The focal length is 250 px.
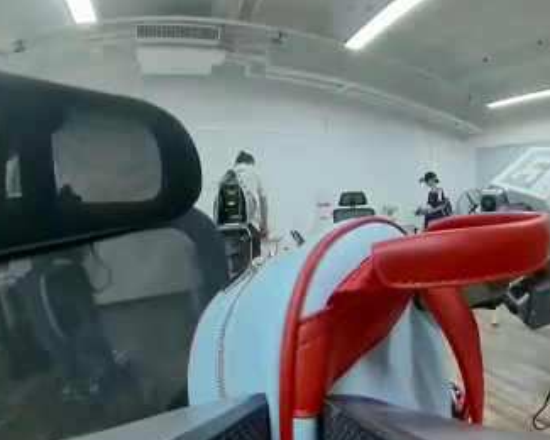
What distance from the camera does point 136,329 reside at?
0.821 feet

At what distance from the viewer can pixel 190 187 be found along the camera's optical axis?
1.123 feet

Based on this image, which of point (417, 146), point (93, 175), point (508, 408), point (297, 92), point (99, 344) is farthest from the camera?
point (417, 146)

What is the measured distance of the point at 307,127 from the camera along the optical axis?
3.838 metres

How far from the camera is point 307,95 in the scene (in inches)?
150.79

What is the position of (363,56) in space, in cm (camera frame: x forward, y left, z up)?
(385.7, -136.5, 274.7)

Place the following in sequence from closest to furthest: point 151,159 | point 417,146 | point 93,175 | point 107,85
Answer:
point 93,175
point 151,159
point 107,85
point 417,146

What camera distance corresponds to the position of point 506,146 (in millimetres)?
4231

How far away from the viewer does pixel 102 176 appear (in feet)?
0.842

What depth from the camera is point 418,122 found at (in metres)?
4.600

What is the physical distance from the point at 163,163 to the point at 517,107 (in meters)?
6.718

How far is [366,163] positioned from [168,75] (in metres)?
3.221

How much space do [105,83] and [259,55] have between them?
1.954 m

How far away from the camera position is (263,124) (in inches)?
142.69

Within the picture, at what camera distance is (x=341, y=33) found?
3.393 meters

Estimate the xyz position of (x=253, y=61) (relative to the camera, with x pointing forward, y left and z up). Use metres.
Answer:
(3.066, 0.298, 1.982)

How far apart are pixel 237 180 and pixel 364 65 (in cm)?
347.3

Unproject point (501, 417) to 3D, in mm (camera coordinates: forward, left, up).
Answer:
(716, -1091, -908)

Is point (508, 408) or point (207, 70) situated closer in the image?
point (508, 408)

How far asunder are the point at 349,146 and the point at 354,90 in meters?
0.871

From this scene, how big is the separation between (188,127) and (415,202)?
4.052m

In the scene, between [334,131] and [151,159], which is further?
[334,131]

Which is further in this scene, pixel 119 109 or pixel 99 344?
pixel 119 109
